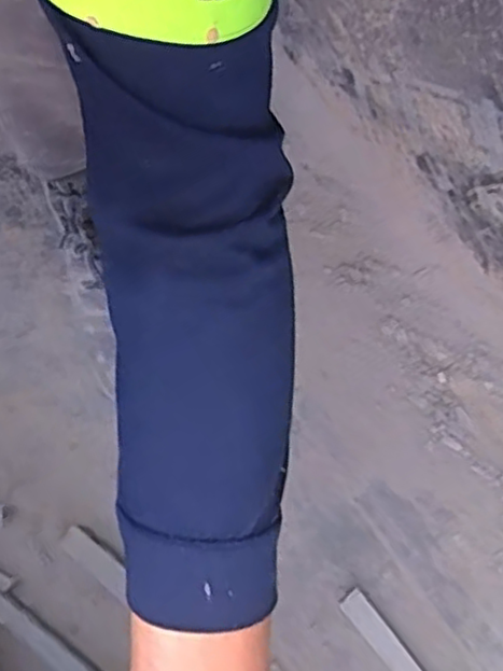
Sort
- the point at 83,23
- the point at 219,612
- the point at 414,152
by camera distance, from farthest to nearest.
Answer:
the point at 414,152 > the point at 219,612 > the point at 83,23

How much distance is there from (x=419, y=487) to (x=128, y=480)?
371mm

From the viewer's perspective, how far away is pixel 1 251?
65.1cm

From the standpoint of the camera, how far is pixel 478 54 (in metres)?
0.43

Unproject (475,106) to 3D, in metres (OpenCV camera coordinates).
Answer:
(0.145, -0.150, 0.470)

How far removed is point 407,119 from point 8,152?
0.37 meters

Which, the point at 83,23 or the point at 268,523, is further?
the point at 268,523

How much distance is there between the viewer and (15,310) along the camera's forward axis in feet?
2.09

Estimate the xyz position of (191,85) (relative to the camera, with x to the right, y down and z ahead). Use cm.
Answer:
(-2.1, -8.8, 24.5)

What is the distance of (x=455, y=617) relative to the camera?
0.63 m

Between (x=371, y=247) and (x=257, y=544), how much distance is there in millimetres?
392

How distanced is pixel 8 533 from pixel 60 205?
28.3cm

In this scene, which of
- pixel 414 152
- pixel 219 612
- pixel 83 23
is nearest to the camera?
pixel 83 23

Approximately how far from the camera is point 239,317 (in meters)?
0.31

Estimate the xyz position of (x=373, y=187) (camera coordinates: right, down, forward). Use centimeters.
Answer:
(11.1, -13.6, 66.2)

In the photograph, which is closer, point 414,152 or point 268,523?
point 268,523

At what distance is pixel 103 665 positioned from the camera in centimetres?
59.8

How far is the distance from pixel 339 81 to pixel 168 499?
42.3 centimetres

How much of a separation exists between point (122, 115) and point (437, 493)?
491mm

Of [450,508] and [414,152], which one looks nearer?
[414,152]

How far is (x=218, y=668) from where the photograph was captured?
0.32 metres

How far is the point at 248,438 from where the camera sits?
0.32 metres

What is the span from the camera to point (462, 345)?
2.146ft
